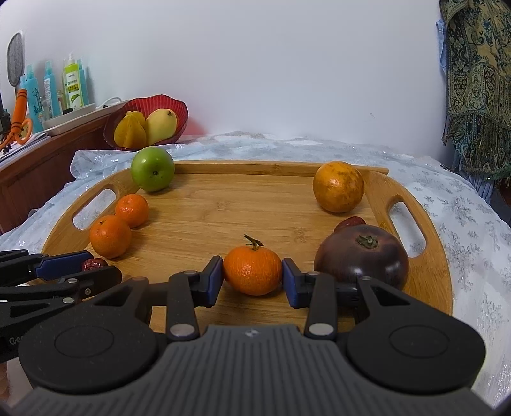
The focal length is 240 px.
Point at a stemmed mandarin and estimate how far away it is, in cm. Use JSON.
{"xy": [252, 270], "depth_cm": 12.8}
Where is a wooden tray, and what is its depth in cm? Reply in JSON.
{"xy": [223, 205], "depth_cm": 26.2}
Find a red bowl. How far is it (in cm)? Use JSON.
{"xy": [146, 123], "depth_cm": 46.4}
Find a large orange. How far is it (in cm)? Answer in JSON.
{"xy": [339, 186], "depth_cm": 21.1}
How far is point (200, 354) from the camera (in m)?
0.05
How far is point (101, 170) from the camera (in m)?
0.39
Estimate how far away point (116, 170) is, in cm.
38.5
